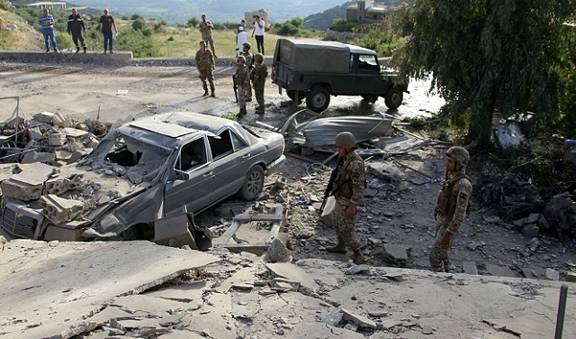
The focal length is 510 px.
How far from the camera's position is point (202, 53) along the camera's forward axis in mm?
13938

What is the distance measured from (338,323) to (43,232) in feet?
12.5

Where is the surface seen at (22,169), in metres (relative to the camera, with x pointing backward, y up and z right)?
(-7.61, -0.01, -4.00)

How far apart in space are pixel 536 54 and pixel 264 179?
20.2 feet

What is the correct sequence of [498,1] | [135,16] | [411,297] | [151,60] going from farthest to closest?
[135,16], [151,60], [498,1], [411,297]

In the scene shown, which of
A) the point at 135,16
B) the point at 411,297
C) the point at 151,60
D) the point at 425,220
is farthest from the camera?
the point at 135,16

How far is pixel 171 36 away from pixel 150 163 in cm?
2609

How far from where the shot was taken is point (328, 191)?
6.69 m

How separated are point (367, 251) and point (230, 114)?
7042mm

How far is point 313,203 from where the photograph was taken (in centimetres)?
843

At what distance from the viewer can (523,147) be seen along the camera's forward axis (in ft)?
34.1

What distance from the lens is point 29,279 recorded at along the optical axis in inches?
186

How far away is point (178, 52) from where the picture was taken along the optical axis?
2295 centimetres

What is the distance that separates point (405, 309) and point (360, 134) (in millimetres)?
6910

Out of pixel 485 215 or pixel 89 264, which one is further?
pixel 485 215

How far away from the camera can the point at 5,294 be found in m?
4.41

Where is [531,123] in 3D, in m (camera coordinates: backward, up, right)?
(-11.21, 1.01, 5.40)

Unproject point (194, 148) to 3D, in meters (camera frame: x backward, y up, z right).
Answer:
(-7.25, 0.30, -1.34)

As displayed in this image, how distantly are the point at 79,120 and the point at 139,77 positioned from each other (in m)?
5.46

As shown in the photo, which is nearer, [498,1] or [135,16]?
[498,1]

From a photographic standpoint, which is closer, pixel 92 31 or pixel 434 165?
pixel 434 165

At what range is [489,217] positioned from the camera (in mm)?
8234

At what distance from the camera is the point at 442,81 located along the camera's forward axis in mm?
10844
